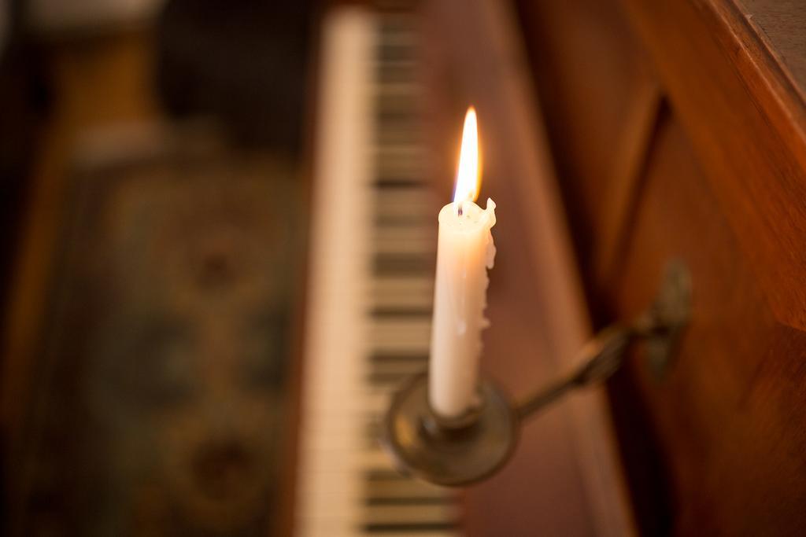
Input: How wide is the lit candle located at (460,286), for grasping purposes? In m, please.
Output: 0.022
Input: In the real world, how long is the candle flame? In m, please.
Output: 0.042
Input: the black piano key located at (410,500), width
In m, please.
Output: 0.008
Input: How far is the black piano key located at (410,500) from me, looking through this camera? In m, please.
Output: 1.089
